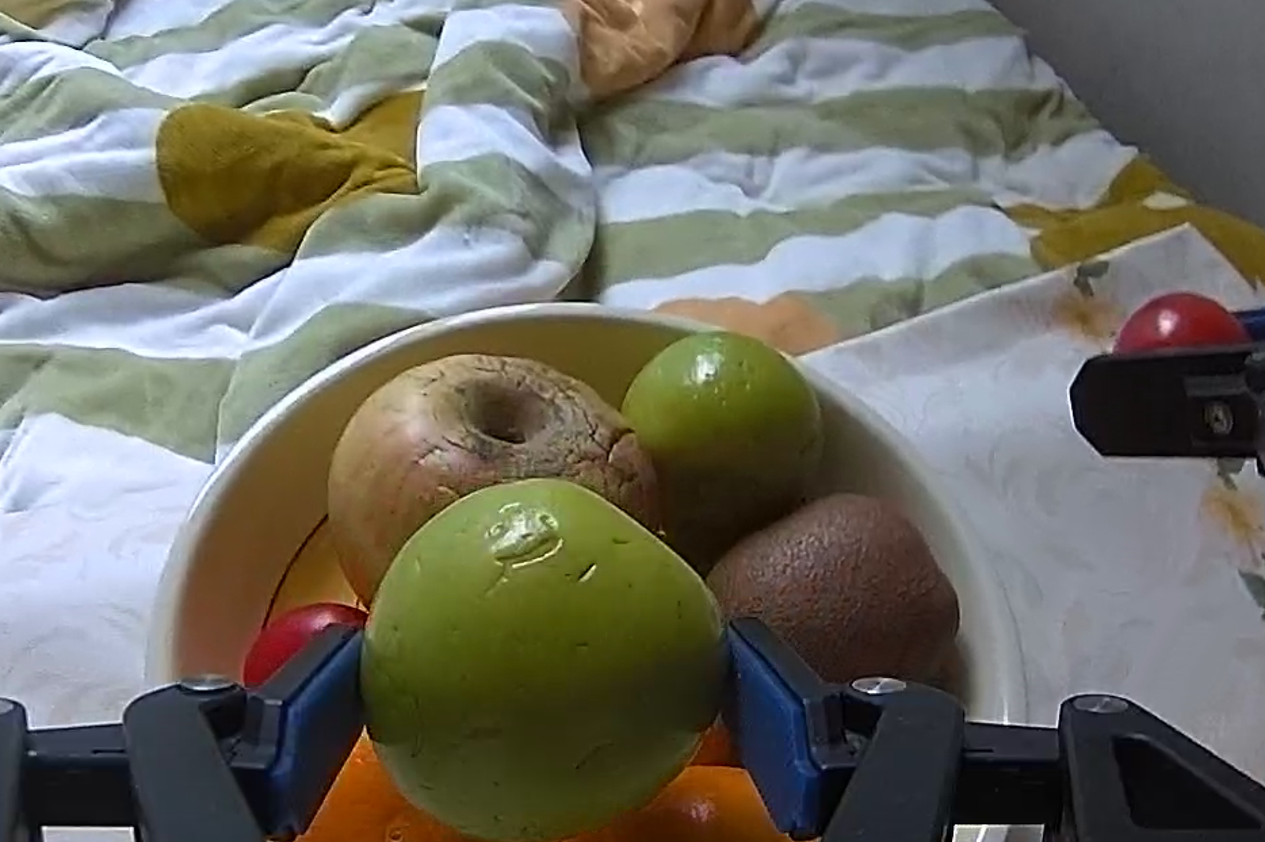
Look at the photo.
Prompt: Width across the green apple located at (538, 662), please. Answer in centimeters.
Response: Something like 4.9 centimeters.

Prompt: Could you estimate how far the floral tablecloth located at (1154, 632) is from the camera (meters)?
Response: That's 0.256 meters.

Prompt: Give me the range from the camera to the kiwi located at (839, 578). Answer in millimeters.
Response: I'd estimate 212 millimeters.

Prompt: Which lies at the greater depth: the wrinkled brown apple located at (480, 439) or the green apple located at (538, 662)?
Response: The farther one is the wrinkled brown apple.

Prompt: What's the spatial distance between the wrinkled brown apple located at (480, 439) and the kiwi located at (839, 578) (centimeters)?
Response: Roughly 8.3 centimeters.

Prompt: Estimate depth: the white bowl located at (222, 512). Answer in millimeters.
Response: About 225 millimeters from the camera.

